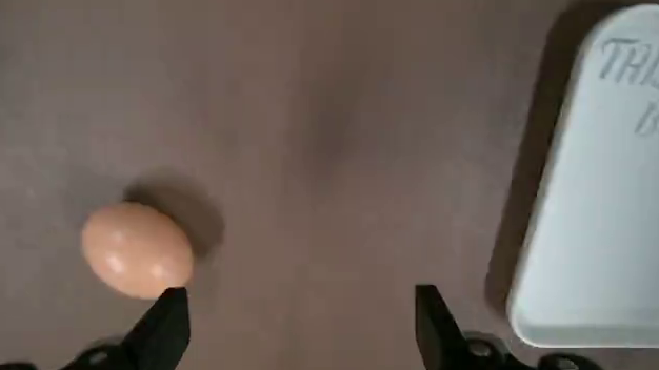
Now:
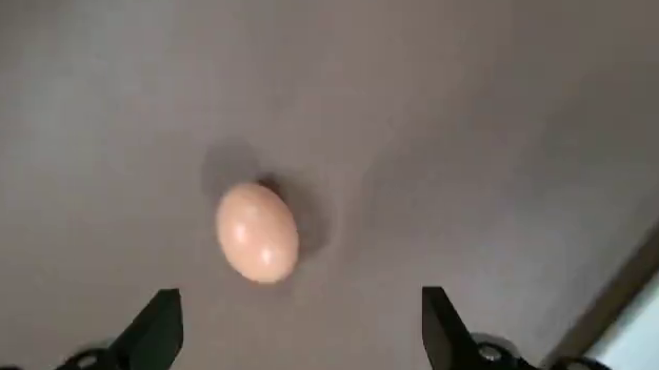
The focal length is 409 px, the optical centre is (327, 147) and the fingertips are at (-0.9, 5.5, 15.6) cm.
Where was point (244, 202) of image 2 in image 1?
[114, 224]
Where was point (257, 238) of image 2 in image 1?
[138, 257]
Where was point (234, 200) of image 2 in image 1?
[100, 224]
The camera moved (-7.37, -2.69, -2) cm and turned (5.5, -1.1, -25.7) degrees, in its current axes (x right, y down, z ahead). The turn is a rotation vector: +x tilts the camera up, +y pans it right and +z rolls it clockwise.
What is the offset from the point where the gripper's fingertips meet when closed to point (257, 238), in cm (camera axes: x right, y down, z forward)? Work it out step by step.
Same point in image 1: (138, 257)
Lens distortion: small
Without the rotation = (138, 257) rotated by (-5.5, 1.1, 25.7) degrees = (106, 204)
Parallax in x = 106 - 257 = -151 px
Pixels from centre = 106 - 327 = -221 px
Depth = (focal length * move right - pixels from centre * move ahead) / parallax = (409 * (-7.37) - (-221) * (-2)) / (-151) = (-3014.33 - 442) / (-151) = -3456.33 / (-151) = 22.9 cm
Right of the camera = (x - centre x) * depth / focal length = (257 - 327) * 22.9 / 409 = -3.9 cm
Down from the camera = (y - centre y) * depth / focal length = (238 - 147) * 22.9 / 409 = 5.1 cm
Offset = (right, down, depth) - fingertips = (-3.9, 5.1, 22.9) - (-0.9, 5.5, 15.6) = (-3.0, -0.4, 7.3) cm
If I closed now, would that point be between the fingertips? no
